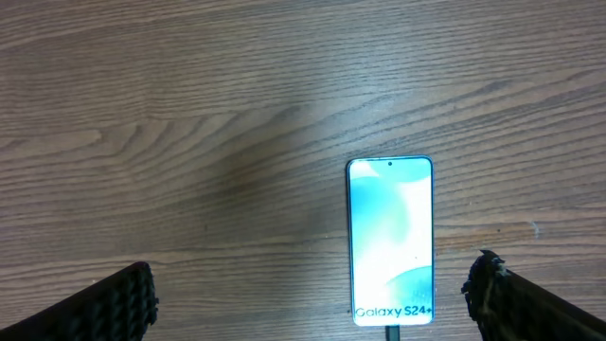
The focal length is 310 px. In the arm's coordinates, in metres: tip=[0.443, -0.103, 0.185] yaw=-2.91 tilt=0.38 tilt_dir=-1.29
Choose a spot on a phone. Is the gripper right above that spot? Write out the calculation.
Phone: pixel (390, 181)
Where the gripper would land: (306, 191)
Error right in the image ≈ 0.075 m
Error up in the image ≈ 0.011 m
Image right, in the arm's axes = (cos(yaw), sin(yaw)) = (cos(-2.91), sin(-2.91)) = (-0.973, -0.230)
Image up, in the arm's axes = (-sin(yaw), cos(yaw)) = (0.230, -0.973)
Move = error right * image right + error up * image up = 0.075 * (-0.973, -0.230) + 0.011 * (0.230, -0.973) = (-0.070, -0.028) m
Goal = tip + move = (0.443, -0.103) + (-0.070, -0.028) = (0.373, -0.131) m
Length of the move = sqrt((-0.070)^2 + (-0.028)^2) = 0.075 m
Lined up (within 0.02 m)? 0.075 >= 0.02, so no
